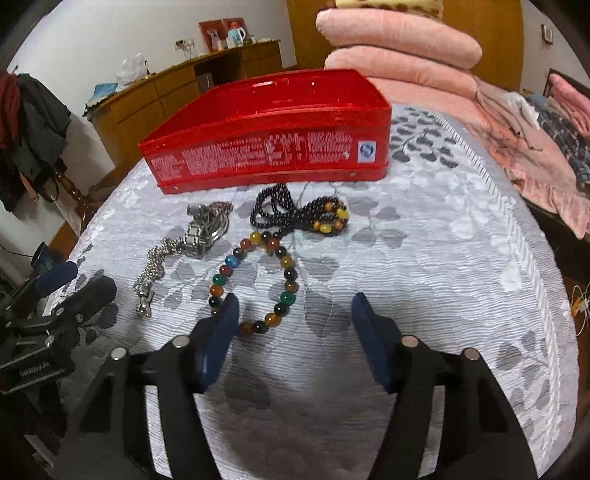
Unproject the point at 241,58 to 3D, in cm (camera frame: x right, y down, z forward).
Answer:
(-52.3, -176.1, 159.7)

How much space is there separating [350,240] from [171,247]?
0.14m

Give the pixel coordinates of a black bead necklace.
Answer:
(295, 210)

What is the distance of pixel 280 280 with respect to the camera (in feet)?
0.47

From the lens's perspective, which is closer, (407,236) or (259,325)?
(259,325)

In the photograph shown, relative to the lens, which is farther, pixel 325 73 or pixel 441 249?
pixel 325 73

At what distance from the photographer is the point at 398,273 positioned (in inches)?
5.20

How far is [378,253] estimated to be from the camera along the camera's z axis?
0.472ft

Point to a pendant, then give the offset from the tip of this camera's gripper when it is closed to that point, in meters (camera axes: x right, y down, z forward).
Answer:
(152, 267), offset (-0.117, -0.016, 0.028)

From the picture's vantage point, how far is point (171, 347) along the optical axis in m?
0.07

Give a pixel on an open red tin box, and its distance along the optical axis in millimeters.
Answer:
(269, 147), 176 millimeters

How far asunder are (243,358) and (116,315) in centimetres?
12.0

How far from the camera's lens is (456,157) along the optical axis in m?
0.20

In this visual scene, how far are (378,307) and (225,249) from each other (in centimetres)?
11.4

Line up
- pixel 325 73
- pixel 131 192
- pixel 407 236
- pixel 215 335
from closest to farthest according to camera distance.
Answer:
pixel 215 335 → pixel 407 236 → pixel 131 192 → pixel 325 73

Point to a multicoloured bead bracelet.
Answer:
(254, 280)

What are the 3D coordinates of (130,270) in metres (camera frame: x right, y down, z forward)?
(-0.149, 0.025, 0.163)

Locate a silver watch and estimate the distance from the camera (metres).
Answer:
[205, 227], 0.163 metres

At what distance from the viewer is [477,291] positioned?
112 millimetres

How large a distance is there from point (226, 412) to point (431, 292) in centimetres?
13.8

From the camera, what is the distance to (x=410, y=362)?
0.201ft

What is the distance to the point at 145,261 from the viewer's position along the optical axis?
167 mm
